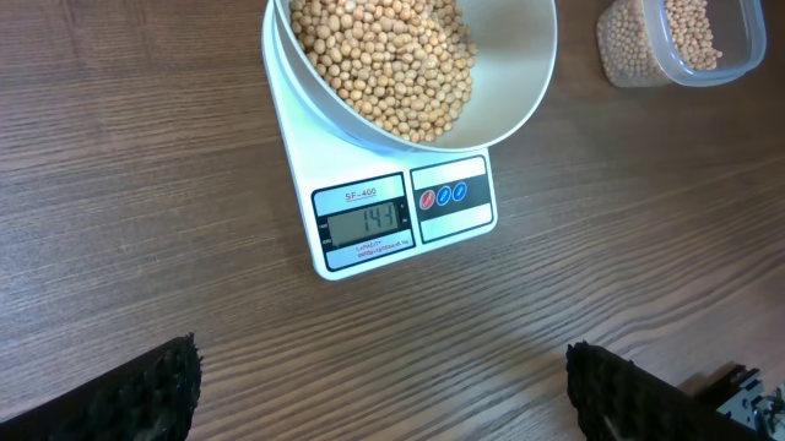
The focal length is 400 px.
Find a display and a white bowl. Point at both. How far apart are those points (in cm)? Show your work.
Display: pixel (369, 221), depth ~ 27.2 cm
White bowl: pixel (510, 23), depth ~ 25.8 cm
Difference across the image ~ 15.9 cm
Depth difference = 27.2 - 25.8 = 1.4 cm
Straight-line distance = sqrt(difference across the image**2 + depth difference**2) = sqrt(15.9**2 + 1.4**2) = 16.0 cm
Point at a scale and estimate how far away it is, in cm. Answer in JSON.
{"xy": [396, 202], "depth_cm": 28.0}
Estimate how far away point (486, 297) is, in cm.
32.9
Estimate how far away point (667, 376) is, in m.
0.42
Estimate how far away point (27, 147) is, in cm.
21.5
